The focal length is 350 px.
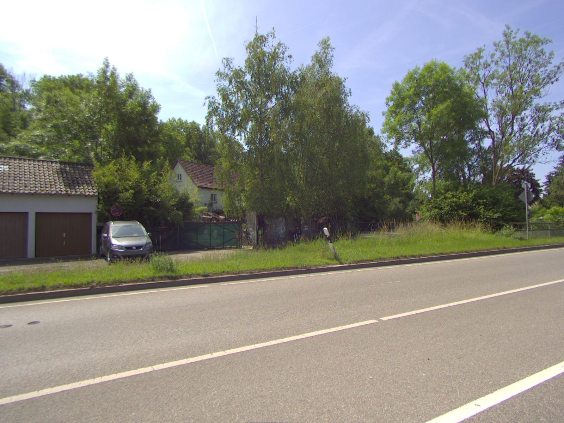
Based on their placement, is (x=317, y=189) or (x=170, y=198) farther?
(x=317, y=189)

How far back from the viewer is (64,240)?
1710 centimetres

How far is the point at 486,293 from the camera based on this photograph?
684cm

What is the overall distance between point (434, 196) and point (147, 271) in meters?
23.2

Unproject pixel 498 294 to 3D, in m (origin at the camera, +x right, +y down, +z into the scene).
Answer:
(4.14, 1.52, 6.78)

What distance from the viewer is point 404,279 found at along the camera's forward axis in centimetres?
821

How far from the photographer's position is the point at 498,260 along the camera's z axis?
1189cm

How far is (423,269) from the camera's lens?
32.7ft

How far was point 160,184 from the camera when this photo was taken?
19.5 m

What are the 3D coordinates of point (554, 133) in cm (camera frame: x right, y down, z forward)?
(2351, -652, 3088)

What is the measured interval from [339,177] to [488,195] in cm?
1035

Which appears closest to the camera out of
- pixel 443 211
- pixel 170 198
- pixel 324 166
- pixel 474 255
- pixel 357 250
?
pixel 357 250

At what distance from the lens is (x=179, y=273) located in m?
7.67

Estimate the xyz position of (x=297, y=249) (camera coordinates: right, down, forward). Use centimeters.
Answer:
(51, 122, 1158)

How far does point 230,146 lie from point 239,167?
1.32 meters

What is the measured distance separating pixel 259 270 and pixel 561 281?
275 inches

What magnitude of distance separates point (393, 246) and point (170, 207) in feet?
44.0

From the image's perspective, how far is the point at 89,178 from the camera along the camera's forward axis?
61.3 ft

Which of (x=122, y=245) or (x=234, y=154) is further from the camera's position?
(x=234, y=154)

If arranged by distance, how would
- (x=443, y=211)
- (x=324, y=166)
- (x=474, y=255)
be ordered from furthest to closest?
1. (x=443, y=211)
2. (x=324, y=166)
3. (x=474, y=255)

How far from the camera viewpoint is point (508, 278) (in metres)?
8.56

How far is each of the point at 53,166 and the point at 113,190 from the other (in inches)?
136

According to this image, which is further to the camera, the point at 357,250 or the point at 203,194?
the point at 203,194
